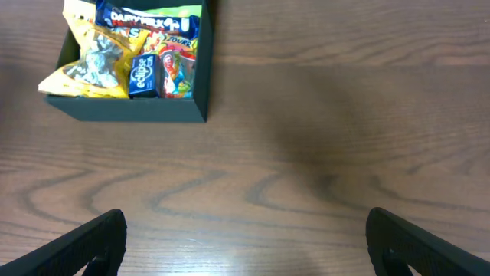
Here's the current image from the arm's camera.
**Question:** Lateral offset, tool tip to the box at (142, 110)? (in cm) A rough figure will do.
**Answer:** Close to 14 cm left.

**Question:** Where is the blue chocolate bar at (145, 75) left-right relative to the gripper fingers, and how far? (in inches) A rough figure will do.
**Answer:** Roughly 5 in left for the blue chocolate bar at (145, 75).

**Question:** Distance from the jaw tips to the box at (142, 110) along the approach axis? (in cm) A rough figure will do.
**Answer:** Roughly 25 cm ahead of the tips.

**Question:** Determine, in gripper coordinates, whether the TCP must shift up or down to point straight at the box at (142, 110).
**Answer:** In the gripper's frame, the vertical direction toward the box at (142, 110) is down.

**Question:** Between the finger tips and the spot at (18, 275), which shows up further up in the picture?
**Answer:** The finger tips are further up in the picture.

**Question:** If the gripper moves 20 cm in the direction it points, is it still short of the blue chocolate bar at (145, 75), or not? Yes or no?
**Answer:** yes

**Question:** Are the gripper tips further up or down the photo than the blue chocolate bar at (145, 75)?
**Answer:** In the photo, the gripper tips appear further down.

